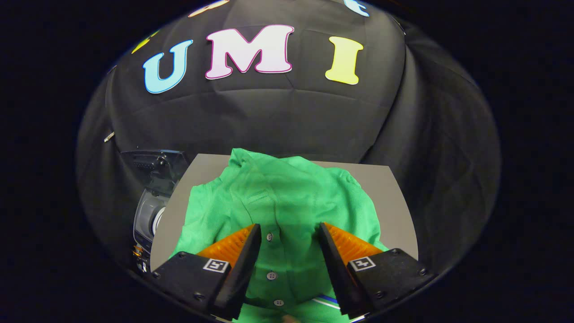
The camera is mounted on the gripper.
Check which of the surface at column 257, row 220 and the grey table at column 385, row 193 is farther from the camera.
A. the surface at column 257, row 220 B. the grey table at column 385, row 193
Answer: B
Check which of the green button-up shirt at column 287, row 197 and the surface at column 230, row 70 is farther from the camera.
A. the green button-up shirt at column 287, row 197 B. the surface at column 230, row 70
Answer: B
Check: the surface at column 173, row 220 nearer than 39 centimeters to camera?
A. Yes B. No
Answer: A
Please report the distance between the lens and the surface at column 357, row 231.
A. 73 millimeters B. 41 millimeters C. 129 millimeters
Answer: C
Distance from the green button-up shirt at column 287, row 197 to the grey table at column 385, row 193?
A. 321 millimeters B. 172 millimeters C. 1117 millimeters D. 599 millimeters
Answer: B
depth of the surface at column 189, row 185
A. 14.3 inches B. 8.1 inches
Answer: B
